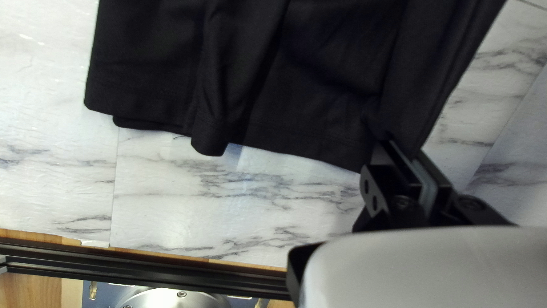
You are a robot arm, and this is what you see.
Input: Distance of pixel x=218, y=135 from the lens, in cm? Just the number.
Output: 21.1
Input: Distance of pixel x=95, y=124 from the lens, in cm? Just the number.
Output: 23.4
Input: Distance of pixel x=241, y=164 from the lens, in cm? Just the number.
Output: 26.5
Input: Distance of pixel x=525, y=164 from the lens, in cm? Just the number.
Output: 30.5
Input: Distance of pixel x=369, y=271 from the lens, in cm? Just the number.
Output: 7.1
